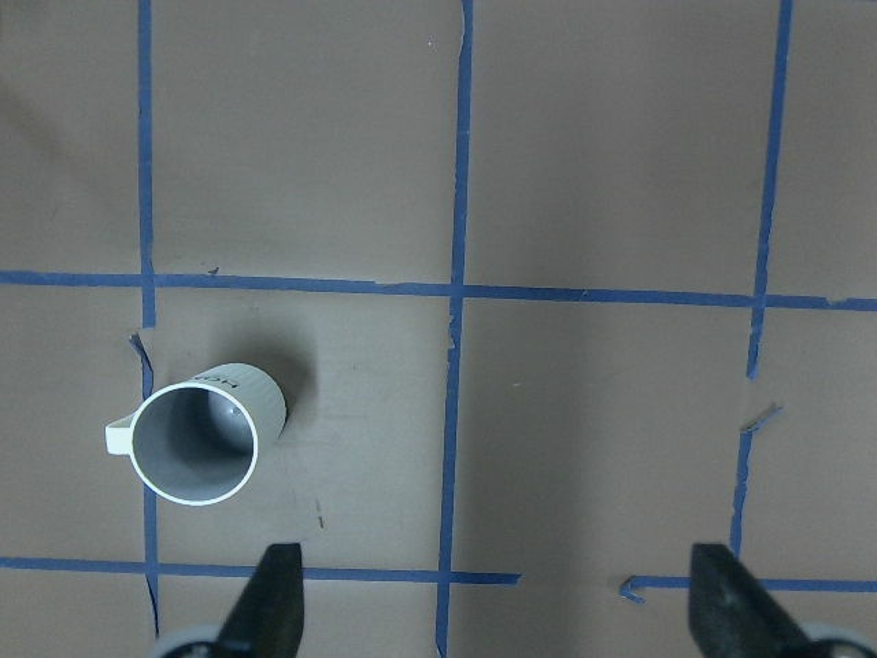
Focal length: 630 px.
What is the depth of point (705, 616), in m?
0.138
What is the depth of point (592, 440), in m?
0.518
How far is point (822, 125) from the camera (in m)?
0.490
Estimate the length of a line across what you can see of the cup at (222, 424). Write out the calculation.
Actual size ≈ 11.6 cm
Endpoints: (142, 479), (278, 386)
Size in pixels = √((278 − 142)² + (479 − 386)²) = 165 px
